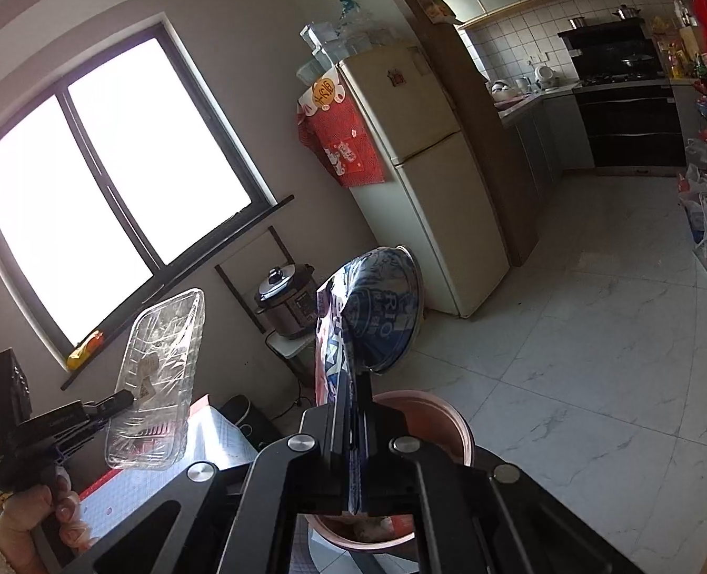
In terms of depth, which comes first from the camera: the spot at column 171, row 162 or the spot at column 400, row 128?
the spot at column 400, row 128
How far is the reddish-brown bin at column 438, row 421 from where the picture was taken? Measure in cm. No need to be exact.
around 45 centimetres
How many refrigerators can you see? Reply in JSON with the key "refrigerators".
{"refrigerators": 1}
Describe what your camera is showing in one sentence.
A black gripper holds a crumpled blue patterned item above an open bin, while a hand on the left works another gripper holding a clear plastic tray, in a room with a window, a fridge and a kitchen beyond.
Find the distance between the spot at column 198, row 280 and the camera. Measure in cm. No need to be exact.
around 146 centimetres
Give me the range from the camera to the spot at column 489, row 51. Measure in cm. No need to be exact.
around 252 centimetres
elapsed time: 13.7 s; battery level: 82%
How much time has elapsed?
13.7 s
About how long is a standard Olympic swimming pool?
50 metres
